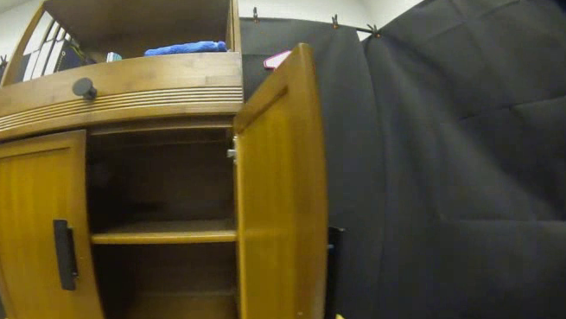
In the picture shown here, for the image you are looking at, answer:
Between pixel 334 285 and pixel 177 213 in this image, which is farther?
pixel 177 213

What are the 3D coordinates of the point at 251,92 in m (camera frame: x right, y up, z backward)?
(-0.115, 0.301, -1.055)

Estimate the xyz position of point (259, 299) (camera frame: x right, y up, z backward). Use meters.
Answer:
(-0.028, -0.229, -0.350)

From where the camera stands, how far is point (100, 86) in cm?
42.1

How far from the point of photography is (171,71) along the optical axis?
18.33 inches

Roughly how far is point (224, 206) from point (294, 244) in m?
0.591

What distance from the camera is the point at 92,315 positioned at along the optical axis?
35.2cm

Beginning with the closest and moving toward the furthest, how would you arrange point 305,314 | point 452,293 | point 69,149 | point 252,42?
point 305,314, point 69,149, point 452,293, point 252,42

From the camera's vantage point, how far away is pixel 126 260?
2.262 feet

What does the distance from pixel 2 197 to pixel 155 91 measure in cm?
40.1

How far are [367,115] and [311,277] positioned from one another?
3.578 feet

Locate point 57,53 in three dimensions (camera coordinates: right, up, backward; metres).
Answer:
(-0.529, 0.352, -0.472)

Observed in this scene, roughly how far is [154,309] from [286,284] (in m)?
0.596

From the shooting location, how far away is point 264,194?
346mm

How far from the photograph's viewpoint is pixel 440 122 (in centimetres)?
95.3

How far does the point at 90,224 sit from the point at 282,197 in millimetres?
376

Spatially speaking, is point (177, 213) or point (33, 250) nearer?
point (33, 250)

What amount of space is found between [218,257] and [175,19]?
91.0cm

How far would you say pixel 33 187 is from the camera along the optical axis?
1.181 feet

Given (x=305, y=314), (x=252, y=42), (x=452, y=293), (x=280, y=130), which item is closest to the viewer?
(x=305, y=314)

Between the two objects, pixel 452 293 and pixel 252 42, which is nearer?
pixel 452 293

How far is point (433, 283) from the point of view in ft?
2.740

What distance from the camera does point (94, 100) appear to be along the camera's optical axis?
413mm
